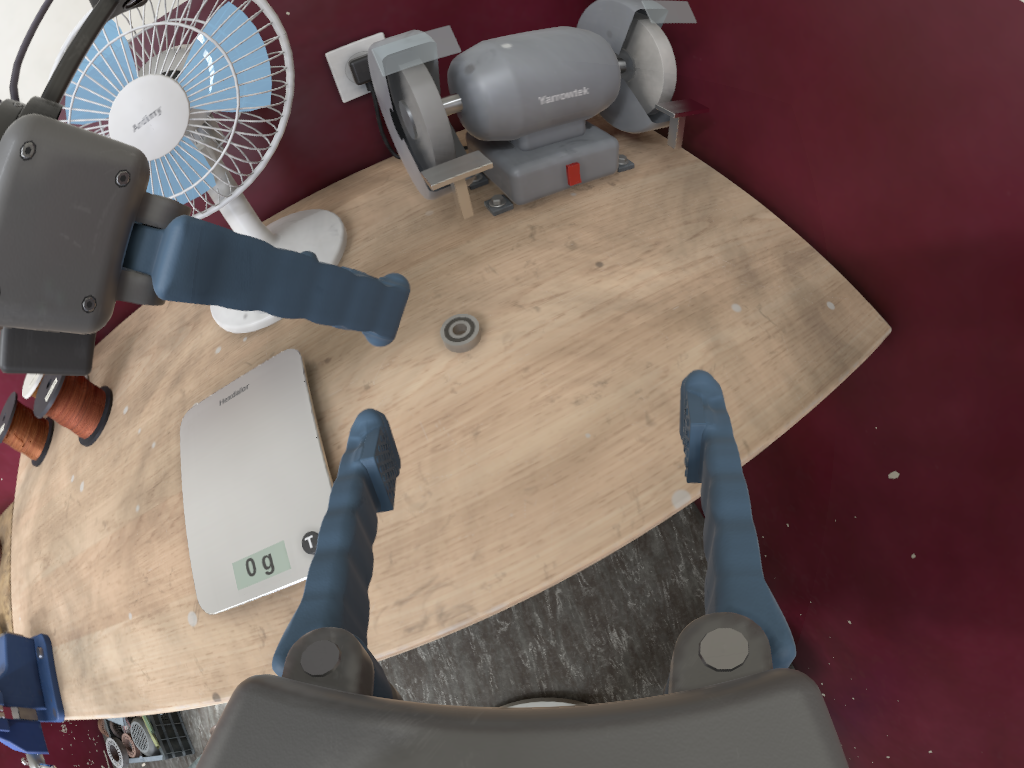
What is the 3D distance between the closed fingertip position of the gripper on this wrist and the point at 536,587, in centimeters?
14.4

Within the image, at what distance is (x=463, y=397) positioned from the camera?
0.334 metres

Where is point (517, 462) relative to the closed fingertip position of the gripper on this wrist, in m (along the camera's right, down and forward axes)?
(-0.005, 0.041, 0.126)

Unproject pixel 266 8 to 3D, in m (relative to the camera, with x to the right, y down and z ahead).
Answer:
(-0.210, -0.321, 0.202)

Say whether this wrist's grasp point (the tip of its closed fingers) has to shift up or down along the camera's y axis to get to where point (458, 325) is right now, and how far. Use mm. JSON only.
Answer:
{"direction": "up", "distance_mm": 68}

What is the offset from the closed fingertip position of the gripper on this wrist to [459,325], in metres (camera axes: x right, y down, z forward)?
(-0.056, -0.068, 0.186)

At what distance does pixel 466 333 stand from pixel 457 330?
0.017 metres

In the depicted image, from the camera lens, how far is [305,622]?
76 mm

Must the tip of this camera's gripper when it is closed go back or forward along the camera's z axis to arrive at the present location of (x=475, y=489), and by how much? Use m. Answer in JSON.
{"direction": "forward", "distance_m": 0.119}

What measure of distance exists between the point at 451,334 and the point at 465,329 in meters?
0.017

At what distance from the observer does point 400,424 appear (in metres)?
0.329

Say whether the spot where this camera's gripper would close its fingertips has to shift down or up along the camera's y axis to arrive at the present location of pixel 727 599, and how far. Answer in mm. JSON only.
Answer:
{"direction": "down", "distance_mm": 27}

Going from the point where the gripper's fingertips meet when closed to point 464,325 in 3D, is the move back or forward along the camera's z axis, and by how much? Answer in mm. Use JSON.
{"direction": "forward", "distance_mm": 184}

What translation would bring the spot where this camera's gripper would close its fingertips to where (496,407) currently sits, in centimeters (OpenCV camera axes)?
(-2.2, 0.2, 15.0)

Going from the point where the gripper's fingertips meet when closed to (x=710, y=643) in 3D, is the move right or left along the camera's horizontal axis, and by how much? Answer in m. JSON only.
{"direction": "right", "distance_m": 0.025}

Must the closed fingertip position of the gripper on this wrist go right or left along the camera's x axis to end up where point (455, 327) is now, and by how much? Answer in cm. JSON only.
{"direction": "left", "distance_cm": 5.9}

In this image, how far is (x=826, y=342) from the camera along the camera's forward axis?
31.6cm

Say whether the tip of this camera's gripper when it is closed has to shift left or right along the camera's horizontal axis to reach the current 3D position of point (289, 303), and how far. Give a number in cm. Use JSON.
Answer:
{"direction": "left", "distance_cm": 8.3}

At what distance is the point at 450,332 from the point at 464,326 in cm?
1.4

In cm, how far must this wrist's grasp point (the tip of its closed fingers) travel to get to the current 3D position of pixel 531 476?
12.9
